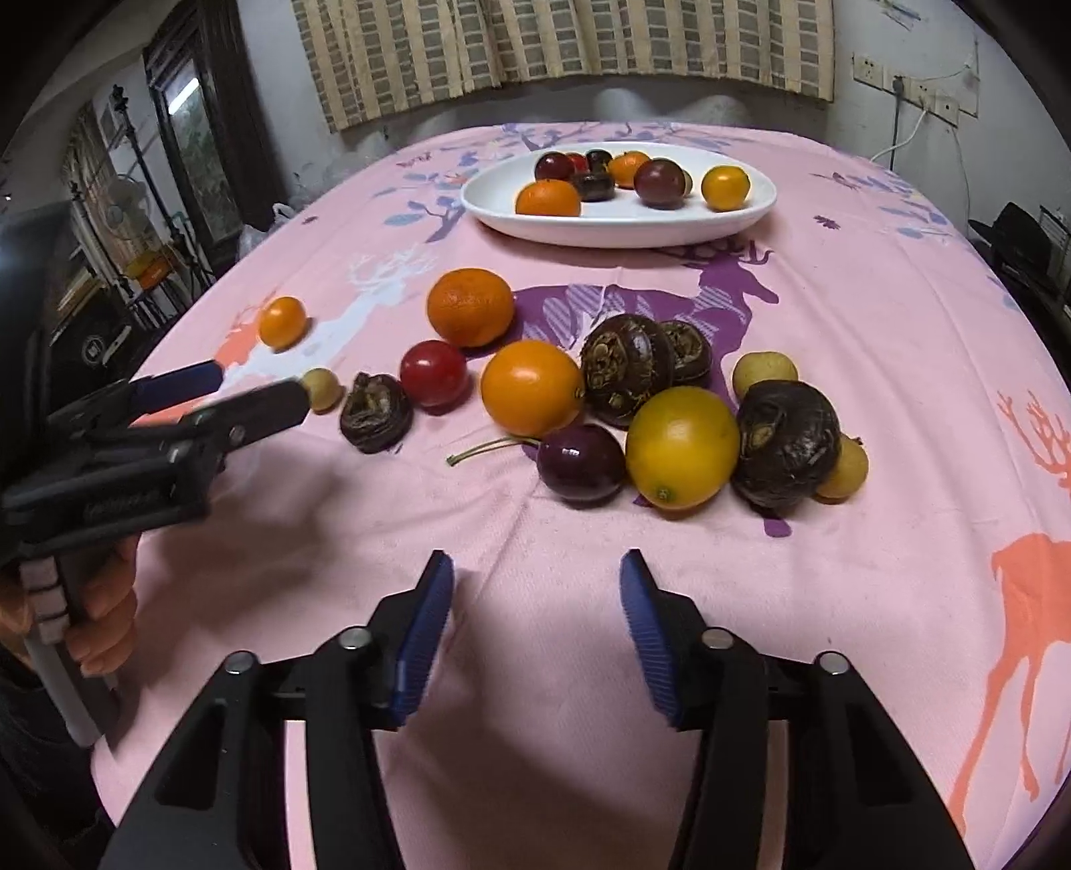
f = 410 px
**Question:** Which is nearer to bumping into the top border of the picture: the tangerine located at <470, 306> or the dark cherry located at <582, 464>?
**Answer:** the tangerine

**Question:** A tight bounding box around the lone kumquat located at <282, 321> must grow to also include the dark cherry located at <582, 464>. Which side edge has to be pushed outward, the left or right one?
**Answer:** right

**Question:** If y increases upward from the bottom of the image, is the y of the tangerine located at <470, 306> minus the y of the dark cherry located at <582, 464> negative or positive?
**Answer:** positive

**Question:** Which arrow key, right or left, moves a cursor on this image from the tangerine located at <470, 306> toward the lone kumquat located at <282, 321>?
**Answer:** left

